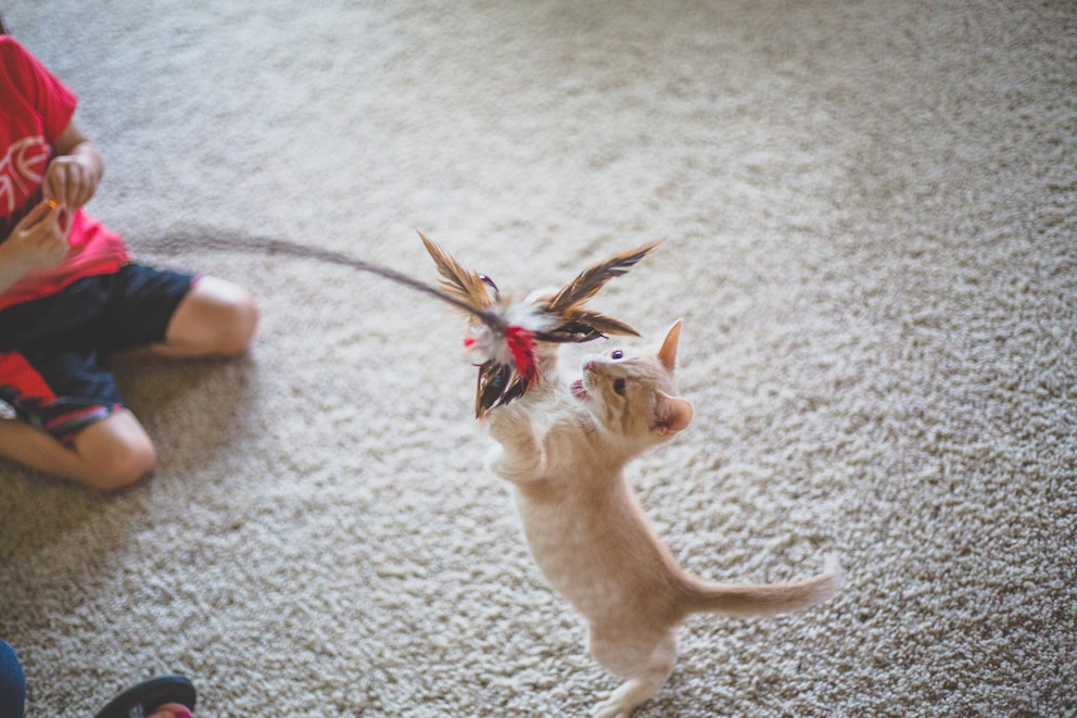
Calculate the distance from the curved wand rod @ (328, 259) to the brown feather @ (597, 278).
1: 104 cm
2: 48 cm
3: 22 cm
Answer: 3
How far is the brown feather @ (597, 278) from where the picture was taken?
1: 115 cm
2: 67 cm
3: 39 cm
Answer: 2
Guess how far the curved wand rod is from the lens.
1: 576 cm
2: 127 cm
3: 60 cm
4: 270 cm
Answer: 3
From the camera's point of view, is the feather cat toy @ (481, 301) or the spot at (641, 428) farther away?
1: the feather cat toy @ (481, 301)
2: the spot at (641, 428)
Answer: 2
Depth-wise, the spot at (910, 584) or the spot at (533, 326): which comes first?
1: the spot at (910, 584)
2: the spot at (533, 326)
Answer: 2
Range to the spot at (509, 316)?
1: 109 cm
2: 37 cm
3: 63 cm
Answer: 3
